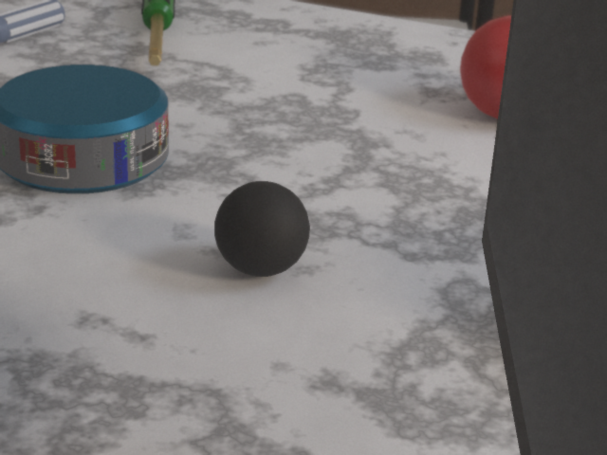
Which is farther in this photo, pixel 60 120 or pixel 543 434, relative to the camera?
pixel 60 120

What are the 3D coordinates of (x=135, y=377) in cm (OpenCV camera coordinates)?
(-6.1, 5.5, 43.9)

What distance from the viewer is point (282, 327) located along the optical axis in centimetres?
47.3

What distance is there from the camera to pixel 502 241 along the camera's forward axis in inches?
13.04

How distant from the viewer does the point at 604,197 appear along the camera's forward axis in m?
0.213

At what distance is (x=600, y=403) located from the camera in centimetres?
20.7

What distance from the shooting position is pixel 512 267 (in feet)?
1.019

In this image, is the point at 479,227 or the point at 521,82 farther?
the point at 479,227

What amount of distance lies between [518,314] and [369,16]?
0.539m

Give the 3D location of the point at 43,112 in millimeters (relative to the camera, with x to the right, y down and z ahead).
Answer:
(-121, -53, 559)

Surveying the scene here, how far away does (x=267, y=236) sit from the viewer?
18.97 inches

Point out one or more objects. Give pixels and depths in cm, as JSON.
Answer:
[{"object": "can", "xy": [82, 128], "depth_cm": 54.8}]

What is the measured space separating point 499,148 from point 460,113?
0.328 metres

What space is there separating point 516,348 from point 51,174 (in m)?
0.313

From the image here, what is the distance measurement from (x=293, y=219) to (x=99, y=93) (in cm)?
14.8

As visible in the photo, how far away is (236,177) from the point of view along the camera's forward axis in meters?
0.587

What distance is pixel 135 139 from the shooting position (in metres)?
0.561

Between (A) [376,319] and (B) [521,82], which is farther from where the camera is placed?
(A) [376,319]
